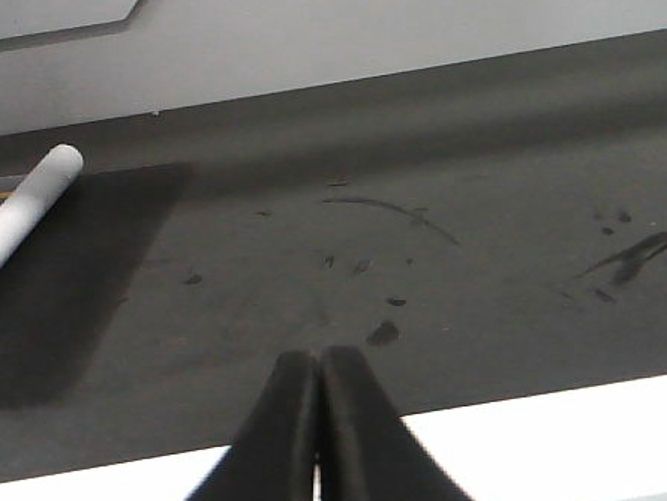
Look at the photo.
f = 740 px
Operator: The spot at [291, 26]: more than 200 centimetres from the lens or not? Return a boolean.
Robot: False
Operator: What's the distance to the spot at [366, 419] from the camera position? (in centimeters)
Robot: 9.4 centimetres.
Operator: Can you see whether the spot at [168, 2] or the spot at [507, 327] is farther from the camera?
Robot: The spot at [168, 2].
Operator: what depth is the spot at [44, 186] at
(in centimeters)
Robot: 69.4 centimetres.
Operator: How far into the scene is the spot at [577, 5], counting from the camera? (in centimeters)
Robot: 100.5 centimetres.
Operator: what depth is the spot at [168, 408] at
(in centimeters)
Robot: 41.8 centimetres.
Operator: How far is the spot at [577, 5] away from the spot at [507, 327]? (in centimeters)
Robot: 71.7 centimetres.
